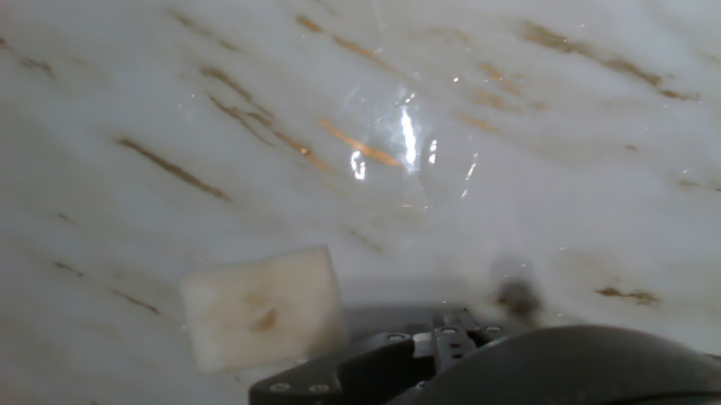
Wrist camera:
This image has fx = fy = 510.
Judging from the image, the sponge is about 3.9 inches long.
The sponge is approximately 2.6 inches in width.
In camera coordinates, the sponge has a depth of 13.0 inches.
